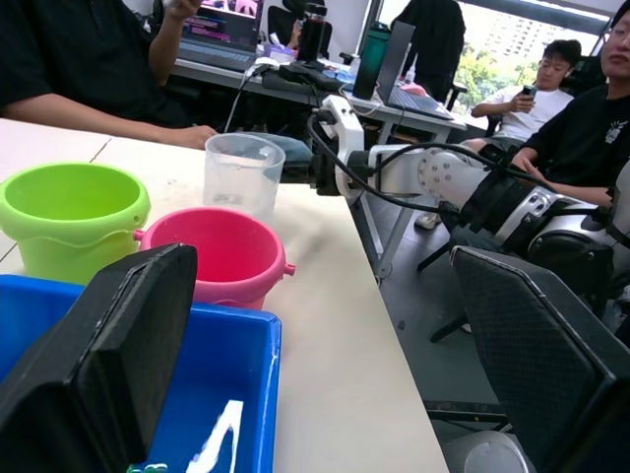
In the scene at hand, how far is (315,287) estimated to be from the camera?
0.41 meters

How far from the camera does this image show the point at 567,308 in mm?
65

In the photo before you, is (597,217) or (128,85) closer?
(597,217)

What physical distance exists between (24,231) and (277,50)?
3.780 ft

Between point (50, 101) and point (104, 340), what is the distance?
35.78 inches

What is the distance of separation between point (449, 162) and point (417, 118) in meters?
0.87

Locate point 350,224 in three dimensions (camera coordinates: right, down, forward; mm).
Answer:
(51, -17, 523)

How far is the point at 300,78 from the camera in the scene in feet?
3.47

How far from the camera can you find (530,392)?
6.9 centimetres

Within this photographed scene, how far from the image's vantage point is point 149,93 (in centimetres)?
95.8

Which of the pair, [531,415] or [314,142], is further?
[314,142]

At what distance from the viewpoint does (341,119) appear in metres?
0.41

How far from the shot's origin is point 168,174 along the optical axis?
1.796 ft

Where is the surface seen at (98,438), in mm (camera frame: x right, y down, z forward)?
(-33, 31, 58)

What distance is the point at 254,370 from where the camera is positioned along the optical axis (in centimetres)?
26.4

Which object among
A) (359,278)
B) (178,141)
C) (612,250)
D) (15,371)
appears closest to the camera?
(15,371)

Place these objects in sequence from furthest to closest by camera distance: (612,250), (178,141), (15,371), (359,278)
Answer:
(178,141), (359,278), (612,250), (15,371)

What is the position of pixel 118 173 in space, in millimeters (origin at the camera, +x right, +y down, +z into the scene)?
(-178, -58, 352)

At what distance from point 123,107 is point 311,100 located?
47.8 cm

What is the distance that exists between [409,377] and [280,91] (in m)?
0.90

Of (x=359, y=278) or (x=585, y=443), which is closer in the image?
(x=585, y=443)

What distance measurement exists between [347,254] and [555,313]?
0.40 m

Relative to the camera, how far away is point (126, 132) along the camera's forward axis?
80.0 centimetres
